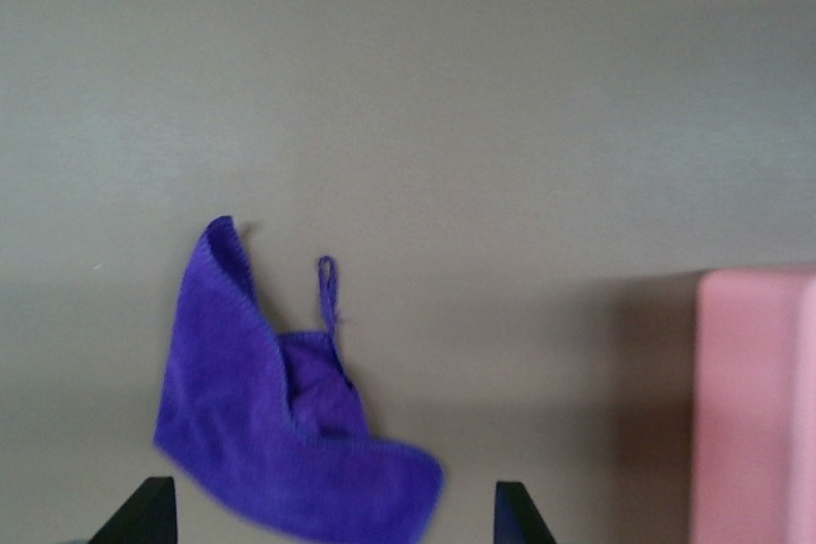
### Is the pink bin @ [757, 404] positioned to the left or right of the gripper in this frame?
right

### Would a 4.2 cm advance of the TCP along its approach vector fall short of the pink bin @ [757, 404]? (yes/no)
Yes.

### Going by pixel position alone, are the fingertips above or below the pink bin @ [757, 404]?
Below.

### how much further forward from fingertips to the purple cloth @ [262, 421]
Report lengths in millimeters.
157

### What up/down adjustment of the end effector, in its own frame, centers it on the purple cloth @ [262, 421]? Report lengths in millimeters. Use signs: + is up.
-35

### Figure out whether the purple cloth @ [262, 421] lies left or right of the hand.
left

